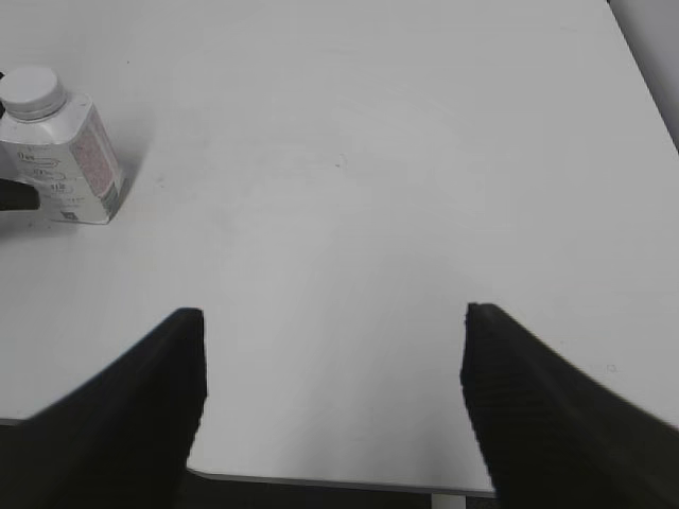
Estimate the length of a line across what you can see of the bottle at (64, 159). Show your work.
Real size ≈ 12.9 cm
Opposite edges: (19, 68), (97, 224)
Size in the image = √((97 − 19)² + (224 − 68)²) = 174 px
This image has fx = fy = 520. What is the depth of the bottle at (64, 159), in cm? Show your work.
Distance = focal length × real size ÷ size in the image = 520 × 12.9 ÷ 174 = 38.6 cm
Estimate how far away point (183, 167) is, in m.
0.479
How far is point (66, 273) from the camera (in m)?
0.408
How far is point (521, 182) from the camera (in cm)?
47.2
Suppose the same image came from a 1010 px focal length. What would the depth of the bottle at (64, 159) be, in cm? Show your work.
Distance = focal length × real size ÷ size in the image = 1010 × 12.9 ÷ 174 = 74.9 cm
